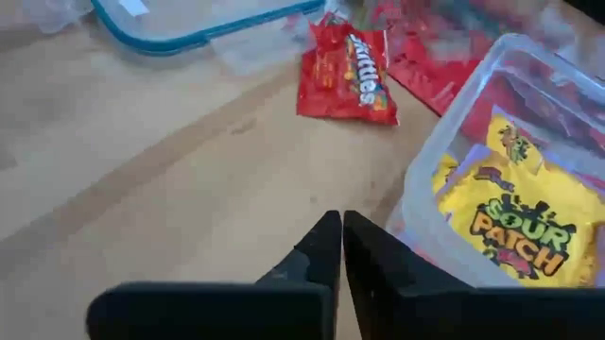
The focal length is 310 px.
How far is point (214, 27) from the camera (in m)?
0.208
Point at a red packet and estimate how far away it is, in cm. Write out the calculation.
Pixel: (343, 91)
Endpoints: (302, 63), (385, 71)
Apparent size = sqrt((385 - 302)**2 + (71 - 63)**2) = 83 px
Physical size ~ 6.1 cm
Depth = focal length * physical size / apparent size = 310 * 6.1 / 83 = 22.8 cm
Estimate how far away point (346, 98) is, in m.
0.213
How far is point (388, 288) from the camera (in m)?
0.059
